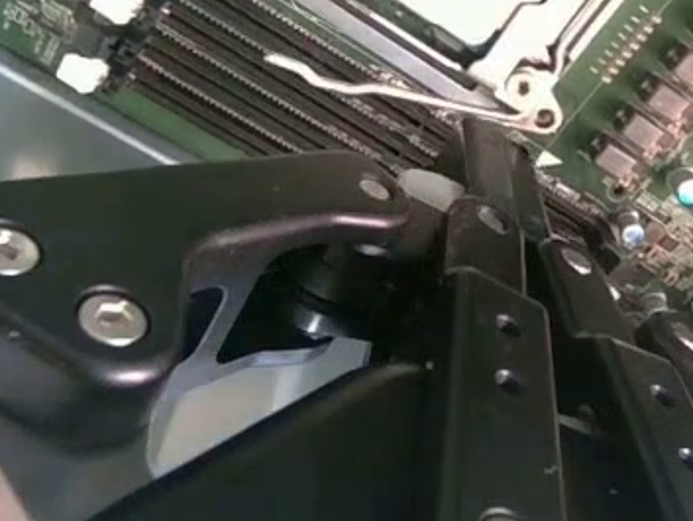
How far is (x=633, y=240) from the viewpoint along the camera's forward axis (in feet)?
0.717

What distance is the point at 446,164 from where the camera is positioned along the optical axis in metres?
0.151

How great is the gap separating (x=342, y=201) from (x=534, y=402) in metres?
0.039

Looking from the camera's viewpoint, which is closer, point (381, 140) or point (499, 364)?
point (499, 364)

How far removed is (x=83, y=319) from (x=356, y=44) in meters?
0.145

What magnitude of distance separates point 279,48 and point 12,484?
0.153m

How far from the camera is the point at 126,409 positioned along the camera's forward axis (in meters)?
0.072

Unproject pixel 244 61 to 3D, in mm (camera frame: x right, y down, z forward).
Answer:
(-26, -52, 204)

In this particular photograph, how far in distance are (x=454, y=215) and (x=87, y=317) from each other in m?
0.060

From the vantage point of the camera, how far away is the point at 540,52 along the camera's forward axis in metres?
0.195

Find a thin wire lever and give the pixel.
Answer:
[377, 89]

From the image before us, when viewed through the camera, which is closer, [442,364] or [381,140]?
[442,364]

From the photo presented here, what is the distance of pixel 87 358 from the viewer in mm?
69

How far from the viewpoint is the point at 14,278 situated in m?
0.073

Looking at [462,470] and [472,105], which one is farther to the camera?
[472,105]

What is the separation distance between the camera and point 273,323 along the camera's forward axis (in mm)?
107

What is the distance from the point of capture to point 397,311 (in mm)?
112

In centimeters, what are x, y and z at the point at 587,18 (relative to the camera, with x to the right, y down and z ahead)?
(6.1, -6.1, 18.7)
